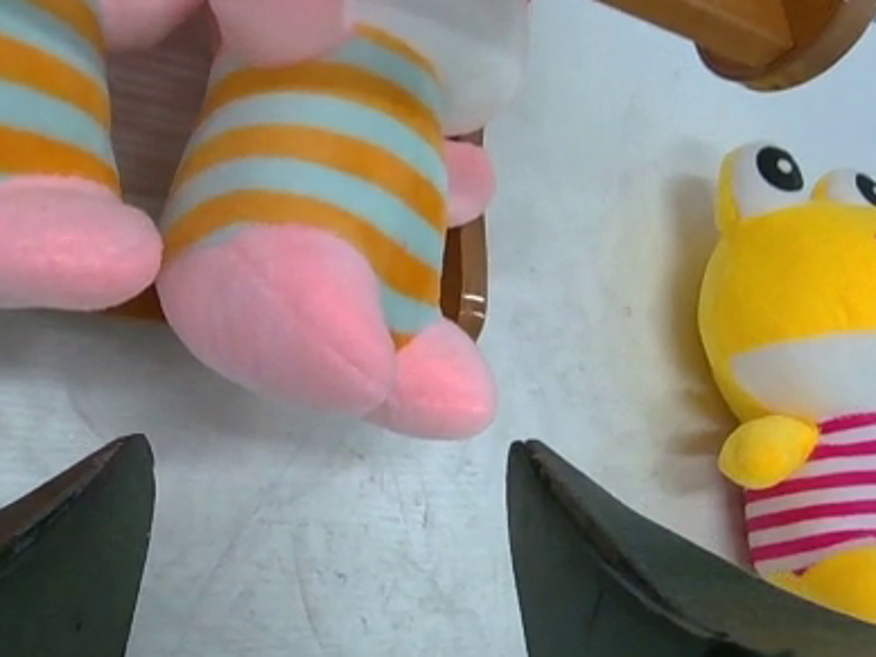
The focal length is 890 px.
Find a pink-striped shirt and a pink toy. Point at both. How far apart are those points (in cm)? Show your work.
Pink-striped shirt: at (868, 488), depth ≈ 33.8 cm
Pink toy: at (371, 32), depth ≈ 21.0 cm
Offset across the image ≈ 23.1 cm
Depth offset = 33.8 - 21.0 = 12.8 cm
Distance = √(offset across the image² + depth offset²) = √(23.1² + 12.8²) = 26.4 cm
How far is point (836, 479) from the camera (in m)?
0.339
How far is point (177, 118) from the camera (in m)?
0.279
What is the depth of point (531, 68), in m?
0.375
